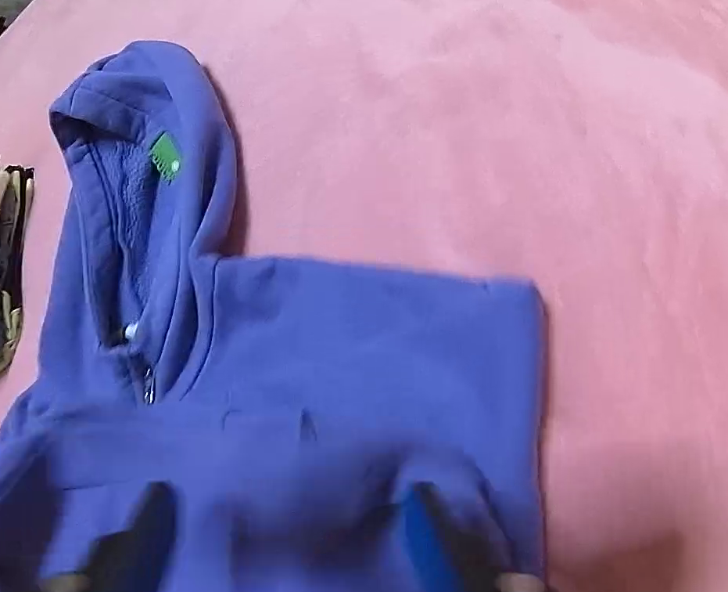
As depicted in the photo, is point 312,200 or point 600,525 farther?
point 312,200

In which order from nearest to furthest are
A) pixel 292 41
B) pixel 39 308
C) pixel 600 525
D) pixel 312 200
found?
1. pixel 600 525
2. pixel 312 200
3. pixel 292 41
4. pixel 39 308

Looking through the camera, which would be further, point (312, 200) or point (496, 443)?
point (312, 200)

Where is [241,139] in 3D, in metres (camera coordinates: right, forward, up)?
(-0.085, 0.328, 0.115)

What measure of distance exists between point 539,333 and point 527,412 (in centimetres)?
3.4

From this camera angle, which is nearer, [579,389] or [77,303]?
[579,389]

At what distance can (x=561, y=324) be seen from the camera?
8.11 inches

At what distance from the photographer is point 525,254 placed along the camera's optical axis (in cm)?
22.2

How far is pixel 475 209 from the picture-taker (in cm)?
24.0

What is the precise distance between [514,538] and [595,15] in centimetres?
29.6

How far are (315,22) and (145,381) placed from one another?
300 millimetres

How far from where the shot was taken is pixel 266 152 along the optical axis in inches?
12.37

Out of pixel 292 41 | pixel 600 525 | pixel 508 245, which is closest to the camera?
pixel 600 525

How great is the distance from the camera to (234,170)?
0.31 m

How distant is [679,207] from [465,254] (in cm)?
11.5

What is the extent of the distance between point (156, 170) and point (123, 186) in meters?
0.03

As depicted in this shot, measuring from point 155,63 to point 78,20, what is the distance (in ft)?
1.79

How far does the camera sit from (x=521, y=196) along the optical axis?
0.756ft

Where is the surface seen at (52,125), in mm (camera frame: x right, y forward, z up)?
(-243, 313, 150)

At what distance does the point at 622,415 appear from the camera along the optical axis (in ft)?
0.60

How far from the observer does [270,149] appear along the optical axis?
31.4cm

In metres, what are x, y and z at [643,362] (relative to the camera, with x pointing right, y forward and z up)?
(0.125, 0.186, -0.024)

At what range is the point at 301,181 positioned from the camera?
294 millimetres
